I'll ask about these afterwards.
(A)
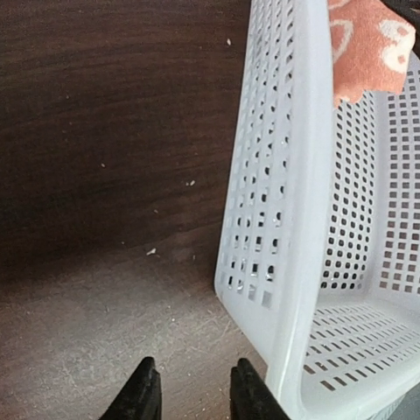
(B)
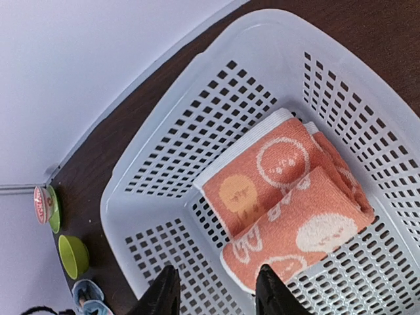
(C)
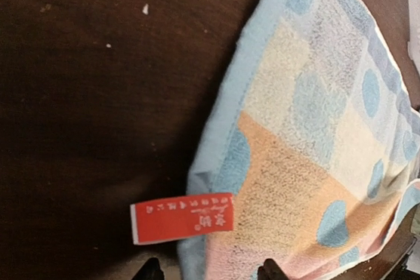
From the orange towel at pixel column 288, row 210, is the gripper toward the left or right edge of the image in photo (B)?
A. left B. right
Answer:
A.
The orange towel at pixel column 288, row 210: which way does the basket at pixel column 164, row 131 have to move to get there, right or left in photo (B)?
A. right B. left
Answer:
A.
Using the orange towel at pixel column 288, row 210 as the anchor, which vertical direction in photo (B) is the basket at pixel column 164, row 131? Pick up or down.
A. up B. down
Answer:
A.
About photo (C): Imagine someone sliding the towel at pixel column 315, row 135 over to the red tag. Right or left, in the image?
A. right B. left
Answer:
B.
